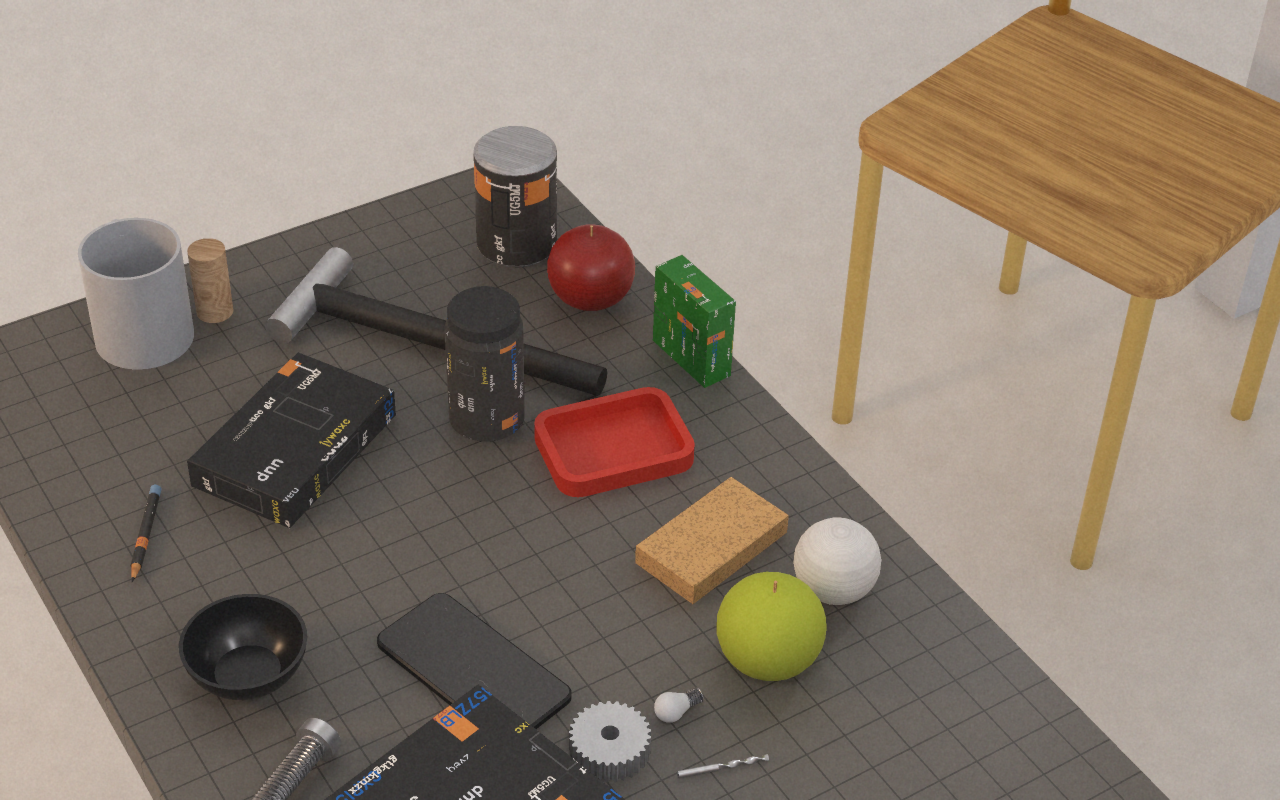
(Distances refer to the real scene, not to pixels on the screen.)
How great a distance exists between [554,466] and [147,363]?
0.375m

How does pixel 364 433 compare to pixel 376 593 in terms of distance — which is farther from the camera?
pixel 364 433

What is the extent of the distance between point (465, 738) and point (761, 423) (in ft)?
1.480

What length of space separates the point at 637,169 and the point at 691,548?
1645 mm

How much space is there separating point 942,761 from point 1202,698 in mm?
1050

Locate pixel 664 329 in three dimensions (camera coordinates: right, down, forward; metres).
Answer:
(0.021, -0.061, 1.838)

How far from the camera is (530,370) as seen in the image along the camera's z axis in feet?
5.940

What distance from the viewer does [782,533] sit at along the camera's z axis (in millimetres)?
1688

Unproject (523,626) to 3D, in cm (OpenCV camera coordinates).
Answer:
(-8.8, 17.2, 161.3)

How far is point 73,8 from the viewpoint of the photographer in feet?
11.567

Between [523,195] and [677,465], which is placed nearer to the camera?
[677,465]

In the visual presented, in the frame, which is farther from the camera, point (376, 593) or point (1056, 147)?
point (1056, 147)

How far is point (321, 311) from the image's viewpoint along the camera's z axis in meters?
1.870

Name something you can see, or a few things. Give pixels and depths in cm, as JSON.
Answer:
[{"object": "box", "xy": [711, 539], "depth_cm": 165.7}]

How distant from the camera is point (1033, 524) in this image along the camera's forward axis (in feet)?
8.801

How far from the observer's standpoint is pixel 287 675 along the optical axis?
5.021ft

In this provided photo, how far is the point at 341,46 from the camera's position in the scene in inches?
136.21

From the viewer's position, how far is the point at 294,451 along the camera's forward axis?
1.706 m
